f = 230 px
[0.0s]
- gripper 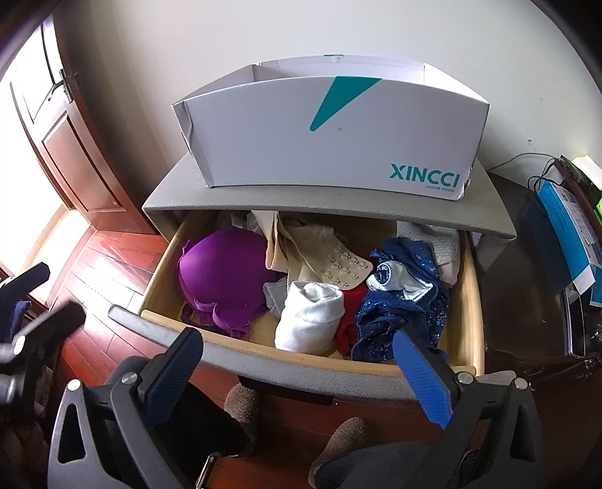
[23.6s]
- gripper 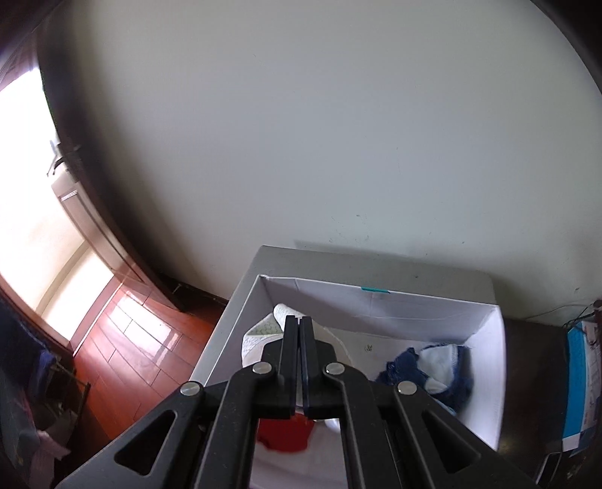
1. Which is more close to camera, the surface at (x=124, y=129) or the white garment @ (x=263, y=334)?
The white garment @ (x=263, y=334).
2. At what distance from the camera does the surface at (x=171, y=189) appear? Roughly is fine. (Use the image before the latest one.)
29 cm.
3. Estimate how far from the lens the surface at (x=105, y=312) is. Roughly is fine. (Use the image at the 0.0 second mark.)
89 cm.
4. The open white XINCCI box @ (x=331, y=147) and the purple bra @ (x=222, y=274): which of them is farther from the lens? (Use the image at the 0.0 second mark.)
The purple bra.
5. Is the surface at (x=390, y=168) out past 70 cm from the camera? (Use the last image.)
No.
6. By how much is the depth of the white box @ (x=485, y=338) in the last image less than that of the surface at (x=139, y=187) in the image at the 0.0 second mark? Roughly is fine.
82 cm.
